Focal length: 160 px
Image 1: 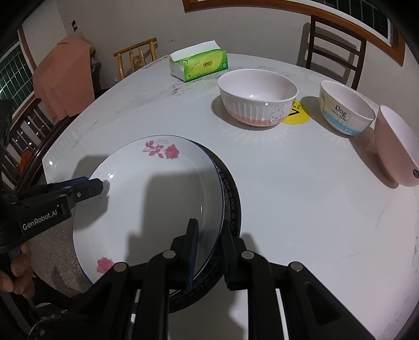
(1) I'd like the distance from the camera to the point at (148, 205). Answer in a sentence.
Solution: The camera is 168 millimetres from the point at (148, 205).
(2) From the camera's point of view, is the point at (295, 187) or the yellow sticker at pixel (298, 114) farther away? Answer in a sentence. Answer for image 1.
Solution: The more distant is the yellow sticker at pixel (298, 114).
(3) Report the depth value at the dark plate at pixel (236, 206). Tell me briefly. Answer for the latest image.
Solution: Approximately 127 millimetres.
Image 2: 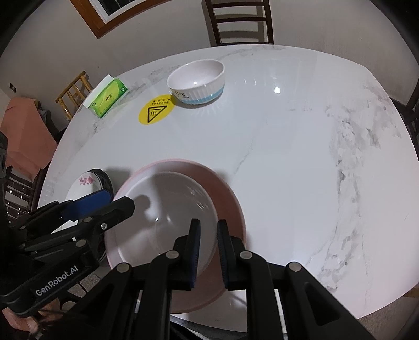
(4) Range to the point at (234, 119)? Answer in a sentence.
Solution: I'd estimate 263 millimetres.
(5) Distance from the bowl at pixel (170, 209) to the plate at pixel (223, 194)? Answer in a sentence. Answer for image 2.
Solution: It comes to 66 millimetres.
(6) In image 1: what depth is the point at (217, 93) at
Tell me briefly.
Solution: Roughly 290 millimetres from the viewpoint.
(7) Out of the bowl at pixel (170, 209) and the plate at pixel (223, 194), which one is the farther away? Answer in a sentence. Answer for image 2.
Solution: The more distant is the bowl.
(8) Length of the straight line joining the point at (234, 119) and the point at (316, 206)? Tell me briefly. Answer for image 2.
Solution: 192 millimetres
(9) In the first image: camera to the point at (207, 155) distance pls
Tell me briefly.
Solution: 145 millimetres, roughly.
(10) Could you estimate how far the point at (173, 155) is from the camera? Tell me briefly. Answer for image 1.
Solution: Around 173 millimetres.
